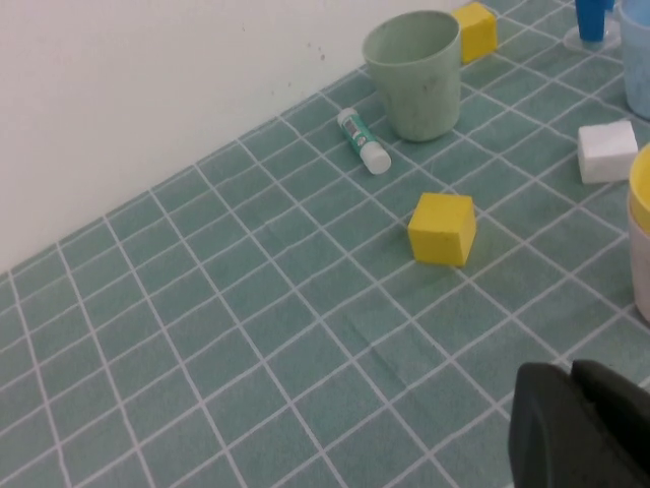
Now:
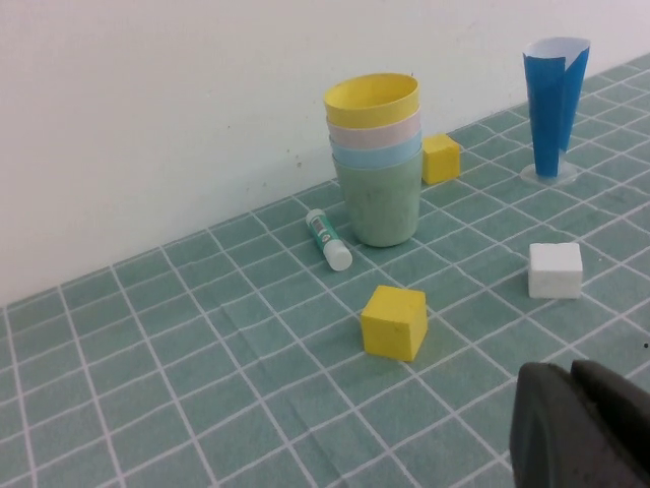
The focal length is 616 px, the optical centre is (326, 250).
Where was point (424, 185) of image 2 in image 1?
[460, 66]
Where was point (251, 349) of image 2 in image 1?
[301, 267]
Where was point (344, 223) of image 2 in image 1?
[379, 118]
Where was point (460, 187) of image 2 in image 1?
[499, 63]
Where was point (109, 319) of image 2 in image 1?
[159, 247]
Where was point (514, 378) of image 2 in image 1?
[570, 274]
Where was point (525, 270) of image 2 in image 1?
[575, 155]
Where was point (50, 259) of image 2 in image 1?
[90, 192]
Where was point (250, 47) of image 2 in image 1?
out of view
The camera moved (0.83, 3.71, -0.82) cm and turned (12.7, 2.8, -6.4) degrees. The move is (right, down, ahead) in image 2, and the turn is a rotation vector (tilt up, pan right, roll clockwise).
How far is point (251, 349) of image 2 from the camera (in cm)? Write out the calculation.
In image 1: (301, 267)
Lens distortion: small
With the camera's turn undone = (301, 267) rotated by (-12.7, -2.8, 6.4) degrees = (260, 402)
Shift in y = 402 − 349 = 53 px
Pixels from centre = 402 − 250 = 152 px
Depth = (focal length × move down − pixels from centre × move ahead) / shift = (616 × 3.71 − 152 × (-0.82)) / 53 = (2285.36 − (-124.64)) / 53 = 2410 / 53 = 45.5 cm
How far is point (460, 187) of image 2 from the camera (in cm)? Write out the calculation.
In image 1: (499, 63)
Lens distortion: small
With the camera's turn undone = (499, 63) rotated by (-12.7, -2.8, 6.4) degrees = (472, 224)
Shift in y = 224 − 187 = 37 px
Pixels from centre = 224 − 250 = -26 px
Depth = (focal length × move down − pixels from centre × move ahead) / shift = (616 × 3.71 − (-26) × (-0.82)) / 37 = (2285.36 − 21.32) / 37 = 2264.04 / 37 = 61.2 cm
